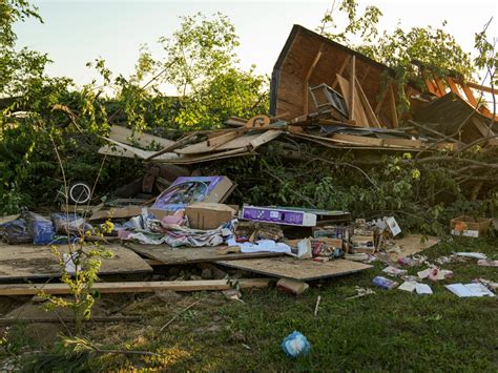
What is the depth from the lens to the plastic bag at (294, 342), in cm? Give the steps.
Edges: (284, 352), (306, 337)
Actual size across the view ≈ 15.1 cm
Size in the image = √((306 − 284)² + (352 − 337)²) = 27 px
Focal length ≈ 440 px
Depth = focal length × actual size ÷ size in the image = 440 × 15.1 ÷ 27 = 246.1 cm
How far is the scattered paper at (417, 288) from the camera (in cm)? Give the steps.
Edges: (398, 286), (432, 293)
Actual size across the view ≈ 29.3 cm
Size in the image = √((432 − 398)² + (293 − 286)²) = 35 px
Depth = focal length × actual size ÷ size in the image = 440 × 29.3 ÷ 35 = 368.3 cm
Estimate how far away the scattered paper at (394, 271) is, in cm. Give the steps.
Edges: (383, 268), (405, 274)
Actual size across the view ≈ 22.2 cm
Size in the image = √((405 − 383)² + (274 − 268)²) = 23 px
Depth = focal length × actual size ÷ size in the image = 440 × 22.2 ÷ 23 = 424.7 cm
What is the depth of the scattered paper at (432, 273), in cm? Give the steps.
Edges: (417, 272), (452, 275)
Actual size across the view ≈ 31.7 cm
Size in the image = √((452 − 417)² + (275 − 272)²) = 35 px
Depth = focal length × actual size ÷ size in the image = 440 × 31.7 ÷ 35 = 398.5 cm
